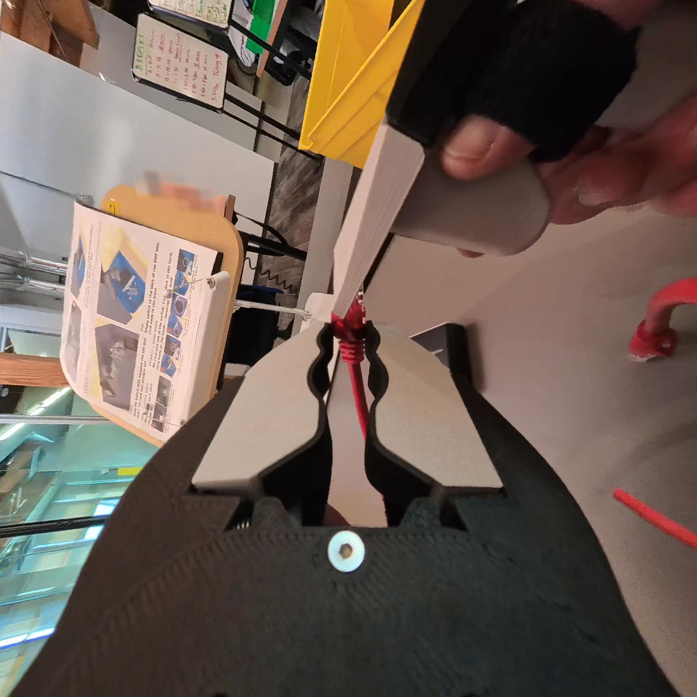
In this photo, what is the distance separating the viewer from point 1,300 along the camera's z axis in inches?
124.00

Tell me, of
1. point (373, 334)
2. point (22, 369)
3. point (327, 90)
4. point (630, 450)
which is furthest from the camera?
point (22, 369)

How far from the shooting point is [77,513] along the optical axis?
4.606 m

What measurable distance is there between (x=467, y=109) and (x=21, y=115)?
17.009ft

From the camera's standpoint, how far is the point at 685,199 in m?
0.095

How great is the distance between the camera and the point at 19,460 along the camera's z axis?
13.677 feet

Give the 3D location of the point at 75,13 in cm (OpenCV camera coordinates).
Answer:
(-419.9, -516.0, 450.1)

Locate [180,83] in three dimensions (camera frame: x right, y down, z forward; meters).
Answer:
(-0.674, -1.063, 1.174)

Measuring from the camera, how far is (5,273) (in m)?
2.964

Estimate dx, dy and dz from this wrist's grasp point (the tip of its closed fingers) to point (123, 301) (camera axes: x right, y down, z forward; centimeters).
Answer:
(-31.3, -5.5, 26.4)

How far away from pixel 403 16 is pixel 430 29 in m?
0.204

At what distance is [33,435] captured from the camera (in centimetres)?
436.4

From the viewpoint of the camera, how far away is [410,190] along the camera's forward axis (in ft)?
0.299

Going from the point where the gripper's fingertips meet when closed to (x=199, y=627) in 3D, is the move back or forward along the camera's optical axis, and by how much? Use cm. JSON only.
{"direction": "back", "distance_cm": 10.1}

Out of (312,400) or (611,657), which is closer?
(611,657)

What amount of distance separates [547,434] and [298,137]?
1.737 m

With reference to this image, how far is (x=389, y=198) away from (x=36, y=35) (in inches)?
290.78

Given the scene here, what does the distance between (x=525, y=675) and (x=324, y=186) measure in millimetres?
649

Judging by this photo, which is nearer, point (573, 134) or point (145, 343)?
point (573, 134)

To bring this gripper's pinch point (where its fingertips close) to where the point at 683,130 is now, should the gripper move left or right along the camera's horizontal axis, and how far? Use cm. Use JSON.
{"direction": "right", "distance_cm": 9.1}

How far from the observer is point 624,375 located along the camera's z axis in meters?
0.153

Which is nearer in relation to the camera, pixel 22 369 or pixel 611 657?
pixel 611 657

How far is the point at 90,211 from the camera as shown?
40.5 centimetres

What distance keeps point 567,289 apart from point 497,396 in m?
0.082

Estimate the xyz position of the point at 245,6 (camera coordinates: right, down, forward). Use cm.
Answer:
(-66.8, -221.0, 189.1)

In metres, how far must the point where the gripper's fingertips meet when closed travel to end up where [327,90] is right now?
0.408

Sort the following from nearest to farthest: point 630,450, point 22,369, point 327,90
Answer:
point 630,450
point 327,90
point 22,369
